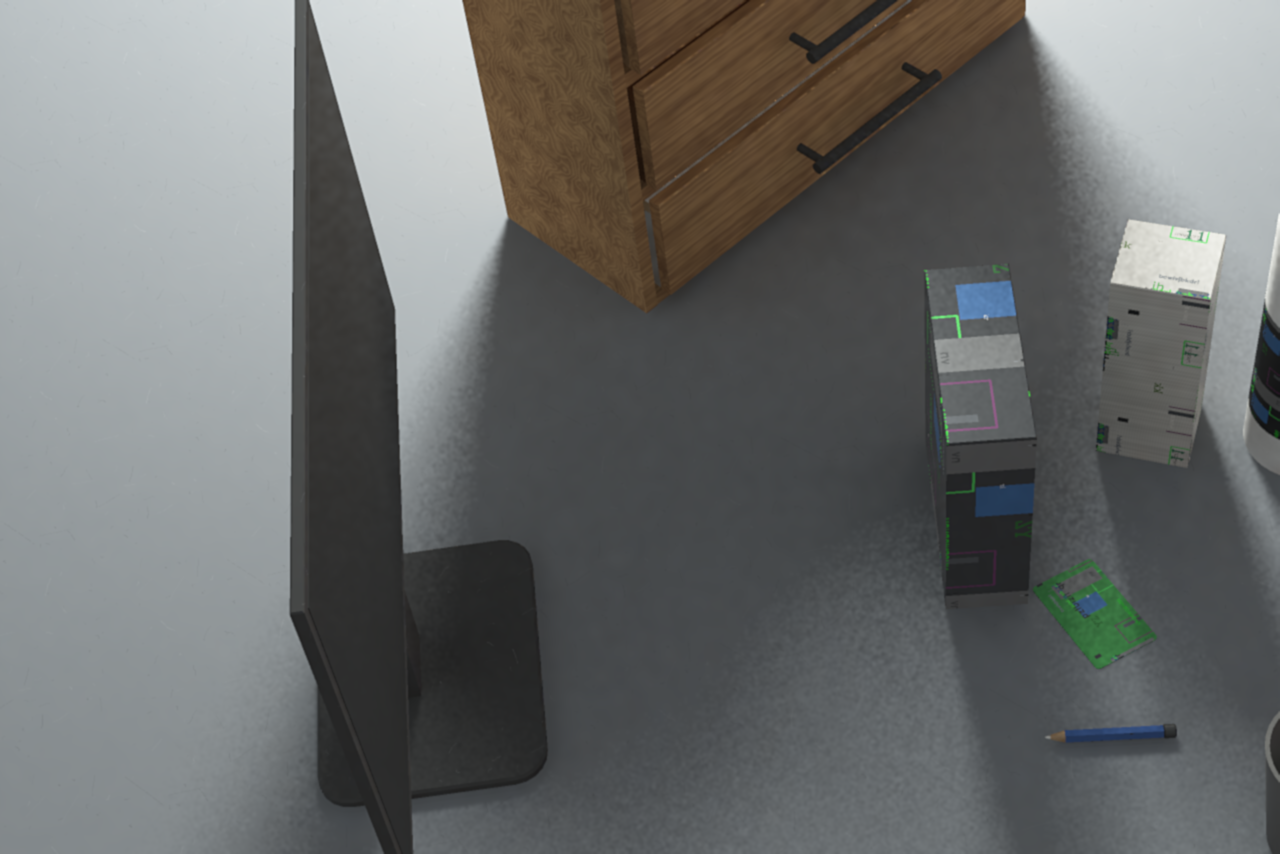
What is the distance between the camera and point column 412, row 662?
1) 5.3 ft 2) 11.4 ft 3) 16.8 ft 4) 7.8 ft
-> 1) 5.3 ft
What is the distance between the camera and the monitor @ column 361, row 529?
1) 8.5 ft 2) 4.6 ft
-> 2) 4.6 ft
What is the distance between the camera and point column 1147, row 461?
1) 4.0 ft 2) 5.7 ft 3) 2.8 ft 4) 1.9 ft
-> 2) 5.7 ft
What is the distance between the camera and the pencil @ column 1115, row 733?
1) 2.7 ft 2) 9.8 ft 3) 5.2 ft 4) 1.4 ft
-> 3) 5.2 ft
